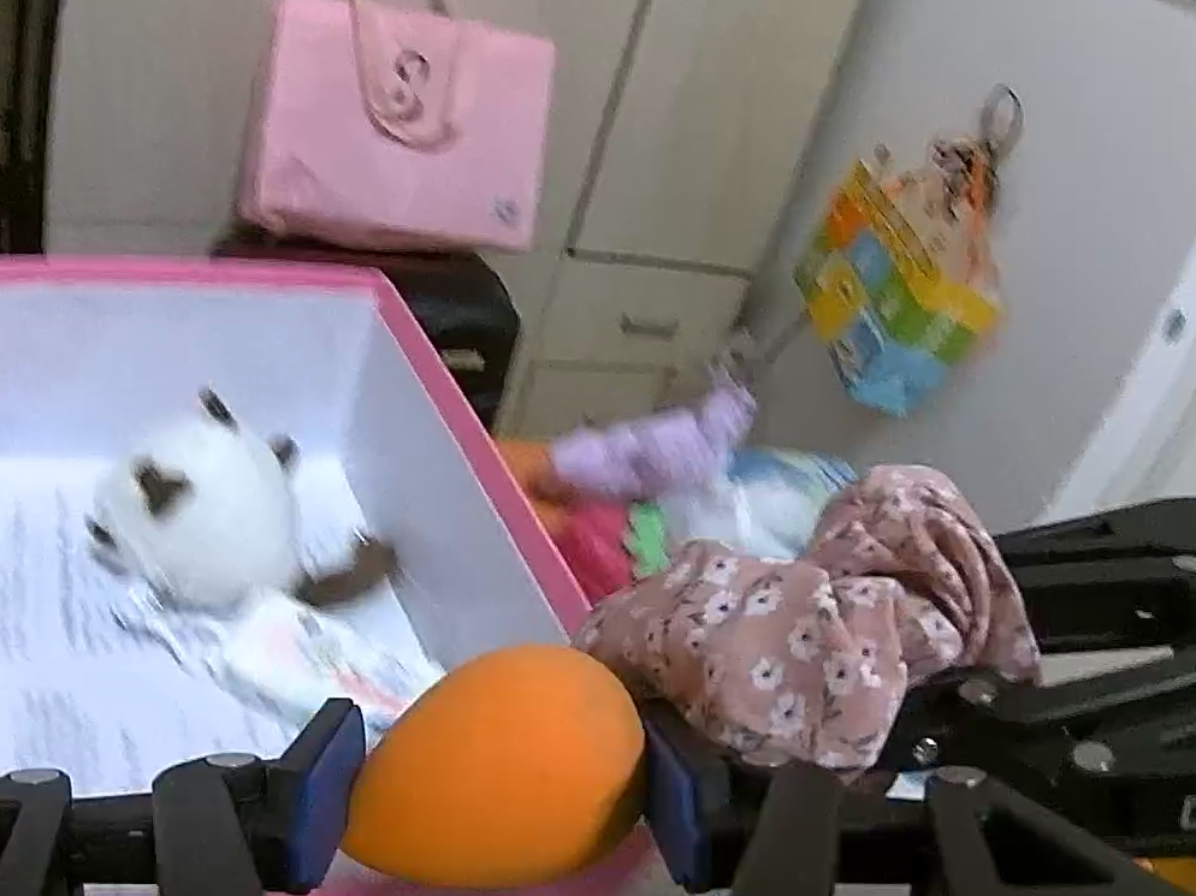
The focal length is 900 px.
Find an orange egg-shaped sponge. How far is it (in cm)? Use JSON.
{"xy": [509, 767], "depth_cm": 12.7}
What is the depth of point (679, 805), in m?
0.12
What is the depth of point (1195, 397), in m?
0.79
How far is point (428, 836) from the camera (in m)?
0.13
